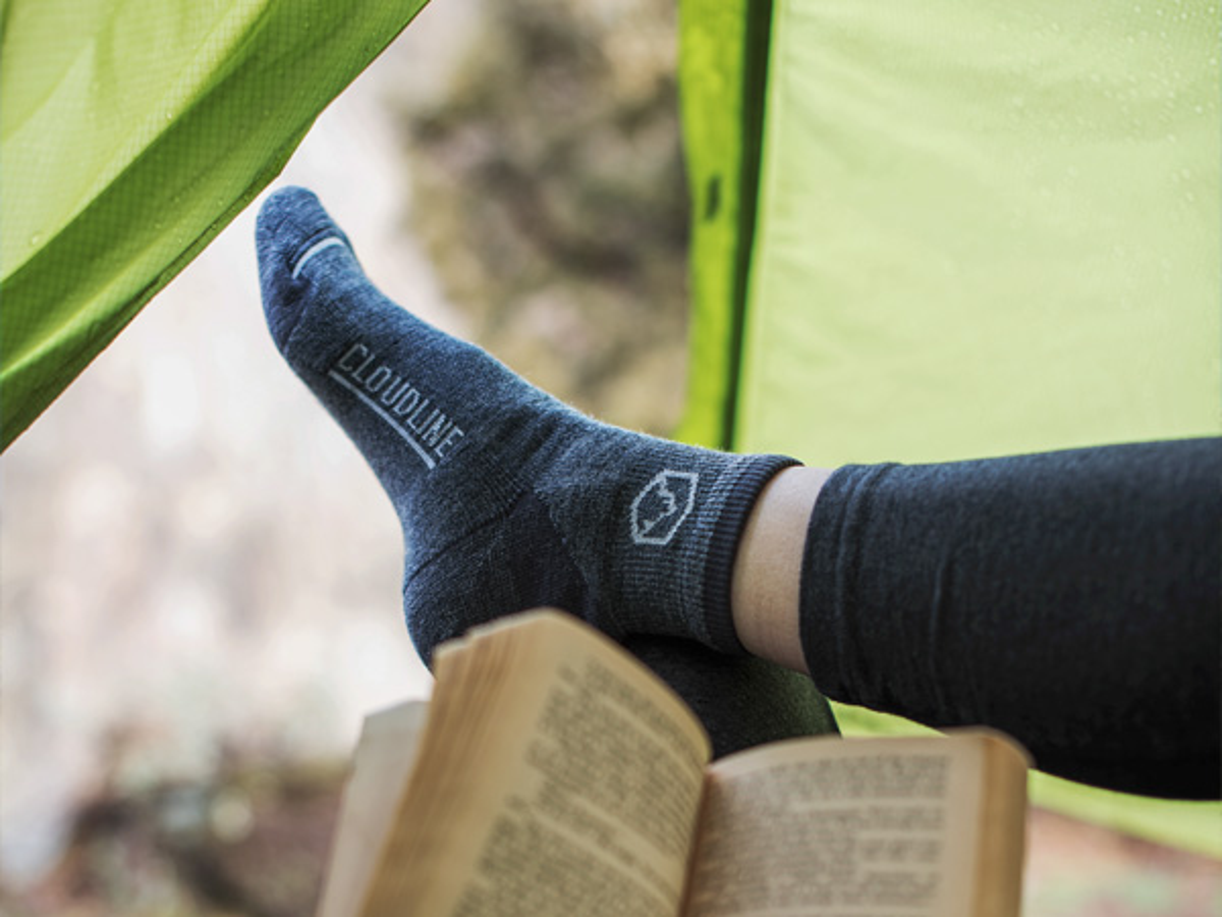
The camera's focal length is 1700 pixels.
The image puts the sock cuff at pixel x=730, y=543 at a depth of 69.7 cm.
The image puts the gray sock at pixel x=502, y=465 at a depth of 81.1 cm.
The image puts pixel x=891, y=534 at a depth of 65.6 cm.
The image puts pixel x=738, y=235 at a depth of 112.0 cm.
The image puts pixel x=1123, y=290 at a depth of 92.0 cm.
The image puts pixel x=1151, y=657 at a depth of 60.9 cm.
